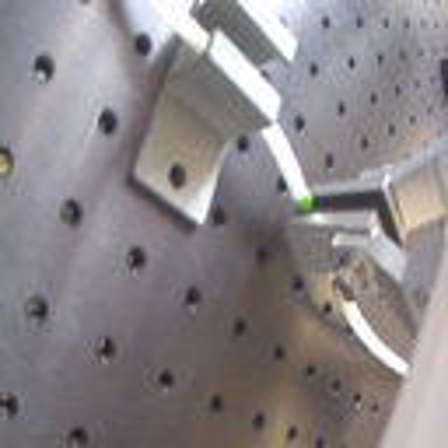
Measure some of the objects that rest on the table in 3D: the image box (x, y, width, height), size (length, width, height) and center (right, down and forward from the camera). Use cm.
- metal angle bracket: [133, 28, 147, 196], [3.9, 3.0, 2.9], [-0.6, -2.2, 11.9] cm

